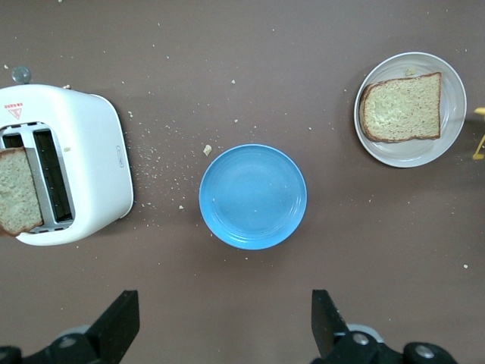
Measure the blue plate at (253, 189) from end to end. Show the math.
True size ≈ 19.7 cm
Opposite edges: (199, 196), (306, 196)
Size in pixels = 306 - 199 = 107 px
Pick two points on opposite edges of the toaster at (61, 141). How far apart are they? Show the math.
True size ≈ 21.0 cm
Opposite edges: (51, 86), (79, 239)
Size in pixels = √((79 - 51)² + (239 - 86)²) = 156 px
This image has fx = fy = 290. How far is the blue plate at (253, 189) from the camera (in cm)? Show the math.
Depth = focal length · true size / size in pixels = 290 · 19.7 / 107 = 53.4 cm
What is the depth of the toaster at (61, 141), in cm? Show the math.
Depth = focal length · true size / size in pixels = 290 · 21.0 / 156 = 39.0 cm
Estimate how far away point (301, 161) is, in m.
0.552
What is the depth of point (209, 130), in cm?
54.3
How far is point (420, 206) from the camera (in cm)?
56.4
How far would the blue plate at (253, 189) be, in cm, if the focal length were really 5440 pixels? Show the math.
Depth = focal length · true size / size in pixels = 5440 · 19.7 / 107 = 1001.6 cm
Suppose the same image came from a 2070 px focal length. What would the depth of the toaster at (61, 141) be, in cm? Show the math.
Depth = focal length · true size / size in pixels = 2070 · 21.0 / 156 = 278.7 cm
